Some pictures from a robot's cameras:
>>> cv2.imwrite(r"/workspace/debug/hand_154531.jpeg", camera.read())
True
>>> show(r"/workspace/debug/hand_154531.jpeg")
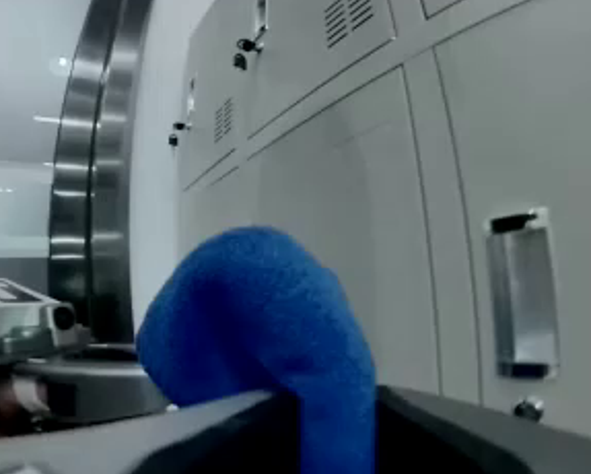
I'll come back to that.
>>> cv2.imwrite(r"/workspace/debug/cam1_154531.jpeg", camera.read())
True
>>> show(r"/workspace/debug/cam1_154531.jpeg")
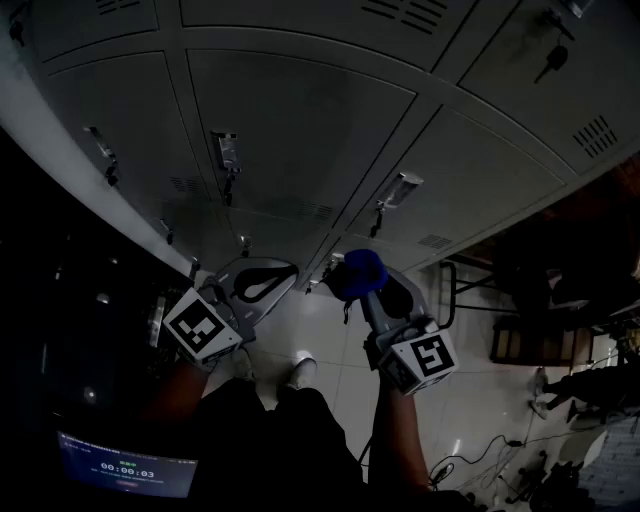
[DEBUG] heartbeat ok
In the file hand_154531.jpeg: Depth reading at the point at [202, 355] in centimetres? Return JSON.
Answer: {"answer_cm": 10.5}
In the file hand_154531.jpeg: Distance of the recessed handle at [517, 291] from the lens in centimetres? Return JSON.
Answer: {"answer_cm": 16.6}
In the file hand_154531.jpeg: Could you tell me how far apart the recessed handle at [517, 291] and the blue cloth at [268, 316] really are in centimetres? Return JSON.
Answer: {"answer_cm": 16.4}
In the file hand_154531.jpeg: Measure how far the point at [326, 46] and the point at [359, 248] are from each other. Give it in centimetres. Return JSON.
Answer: {"answer_cm": 23.0}
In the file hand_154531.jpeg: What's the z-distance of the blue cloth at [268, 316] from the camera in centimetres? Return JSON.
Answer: {"answer_cm": 9.8}
